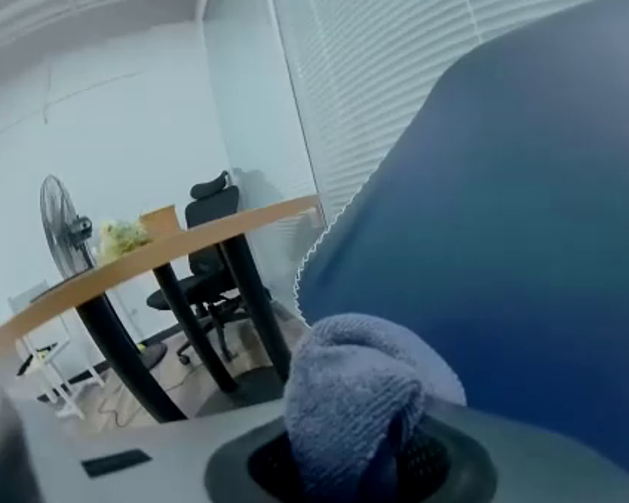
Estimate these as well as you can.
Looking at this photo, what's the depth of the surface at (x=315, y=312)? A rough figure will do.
Close to 0.22 meters.

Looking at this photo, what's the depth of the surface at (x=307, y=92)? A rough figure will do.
Close to 0.59 meters.

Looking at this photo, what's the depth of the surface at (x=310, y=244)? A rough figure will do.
Close to 0.92 meters.

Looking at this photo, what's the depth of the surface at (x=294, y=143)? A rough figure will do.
Close to 0.74 meters.

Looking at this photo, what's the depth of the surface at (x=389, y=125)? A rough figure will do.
Close to 0.40 meters.

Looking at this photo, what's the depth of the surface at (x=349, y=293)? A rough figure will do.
Close to 0.18 meters.

